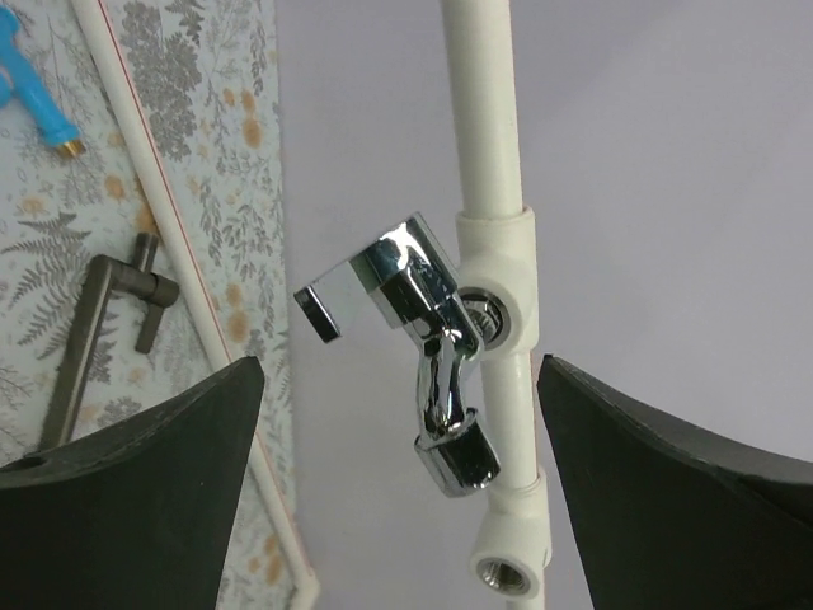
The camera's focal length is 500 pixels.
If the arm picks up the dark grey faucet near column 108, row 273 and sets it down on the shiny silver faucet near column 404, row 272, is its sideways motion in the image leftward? no
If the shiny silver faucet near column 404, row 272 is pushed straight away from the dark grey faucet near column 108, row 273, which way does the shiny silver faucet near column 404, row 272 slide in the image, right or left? right
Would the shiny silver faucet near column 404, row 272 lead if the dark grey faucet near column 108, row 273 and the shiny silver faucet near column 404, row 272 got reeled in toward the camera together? yes
